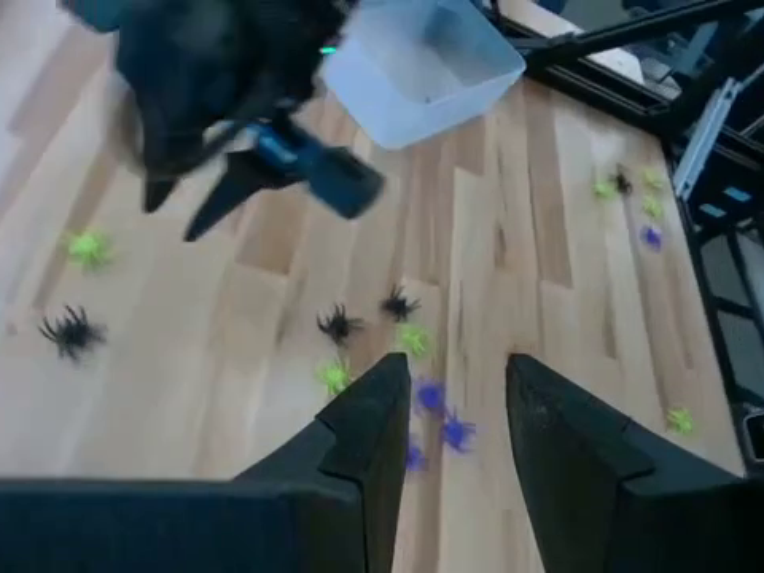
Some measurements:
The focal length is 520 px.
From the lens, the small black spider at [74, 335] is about 31 cm away.
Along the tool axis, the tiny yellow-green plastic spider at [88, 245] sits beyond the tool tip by 23 cm.
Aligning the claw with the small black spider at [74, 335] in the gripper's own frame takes 22 cm left and 7 cm down.
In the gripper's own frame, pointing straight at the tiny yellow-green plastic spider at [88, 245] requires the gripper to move down.
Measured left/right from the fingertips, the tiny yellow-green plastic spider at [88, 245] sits 22 cm left.
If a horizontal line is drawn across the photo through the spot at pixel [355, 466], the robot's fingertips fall above it.
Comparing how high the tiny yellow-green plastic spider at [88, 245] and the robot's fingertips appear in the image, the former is higher.
